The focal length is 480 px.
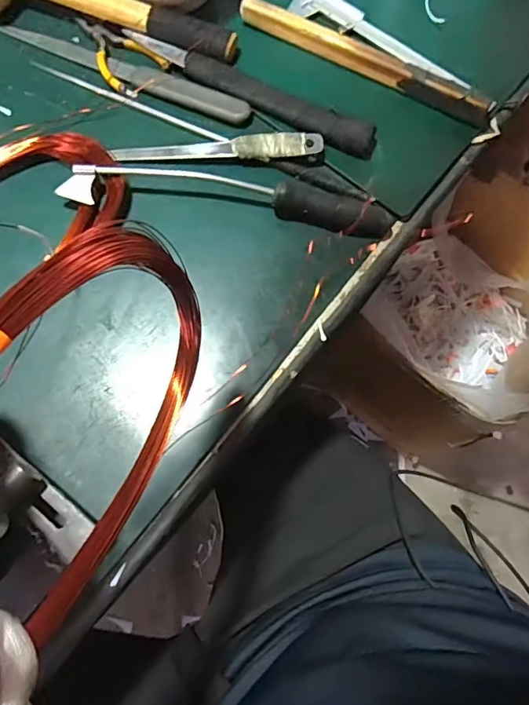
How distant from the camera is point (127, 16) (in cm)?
47.6

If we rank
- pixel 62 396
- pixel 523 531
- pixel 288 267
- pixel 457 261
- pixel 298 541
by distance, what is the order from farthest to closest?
1. pixel 523 531
2. pixel 457 261
3. pixel 298 541
4. pixel 288 267
5. pixel 62 396

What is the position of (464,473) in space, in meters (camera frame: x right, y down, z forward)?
(0.453, 0.275, 1.098)

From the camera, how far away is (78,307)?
0.403 meters

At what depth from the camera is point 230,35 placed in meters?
0.469

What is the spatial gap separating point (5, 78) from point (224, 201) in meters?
0.264

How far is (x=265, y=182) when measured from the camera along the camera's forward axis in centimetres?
44.4

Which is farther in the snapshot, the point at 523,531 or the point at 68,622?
the point at 523,531

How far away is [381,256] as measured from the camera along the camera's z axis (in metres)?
0.432

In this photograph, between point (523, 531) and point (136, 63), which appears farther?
point (523, 531)

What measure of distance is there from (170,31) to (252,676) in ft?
1.898

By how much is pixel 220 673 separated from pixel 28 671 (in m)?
0.274

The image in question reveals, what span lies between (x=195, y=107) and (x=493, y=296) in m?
0.788

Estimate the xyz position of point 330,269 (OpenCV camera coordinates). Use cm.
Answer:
(5.7, -7.2, 42.2)

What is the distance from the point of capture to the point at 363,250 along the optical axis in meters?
0.429

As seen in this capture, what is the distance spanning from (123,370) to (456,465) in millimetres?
928

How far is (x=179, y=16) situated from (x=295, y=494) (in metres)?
0.494

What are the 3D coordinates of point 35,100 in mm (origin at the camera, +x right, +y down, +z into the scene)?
(-225, -247, 477)

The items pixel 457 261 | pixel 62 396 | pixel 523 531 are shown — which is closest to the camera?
pixel 62 396

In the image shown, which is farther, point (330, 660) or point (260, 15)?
point (260, 15)

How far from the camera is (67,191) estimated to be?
42.5 cm

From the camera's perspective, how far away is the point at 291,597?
0.441 metres

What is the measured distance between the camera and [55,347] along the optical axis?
39.1 centimetres
